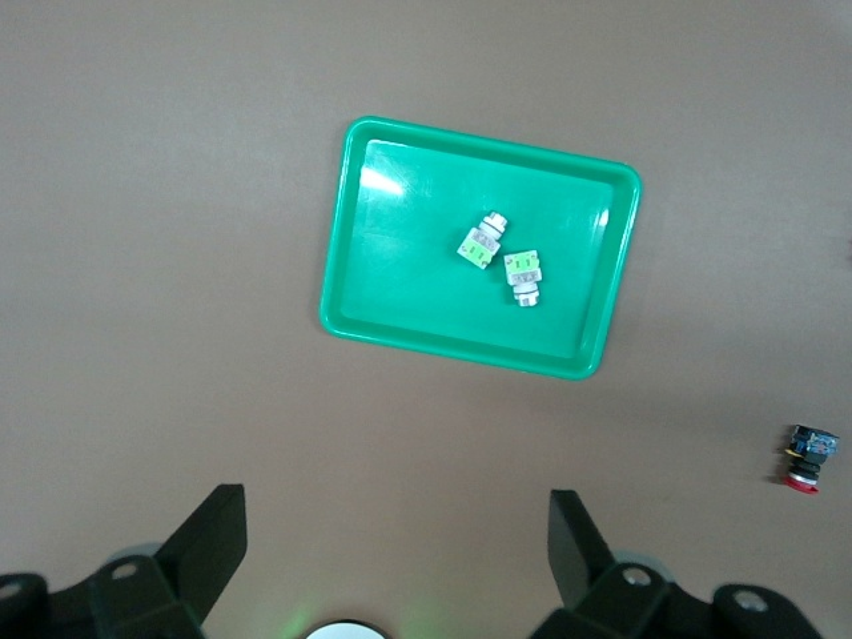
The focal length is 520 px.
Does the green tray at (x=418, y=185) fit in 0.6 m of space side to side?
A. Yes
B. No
A.
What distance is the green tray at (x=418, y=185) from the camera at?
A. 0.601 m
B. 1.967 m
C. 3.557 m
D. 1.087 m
A.
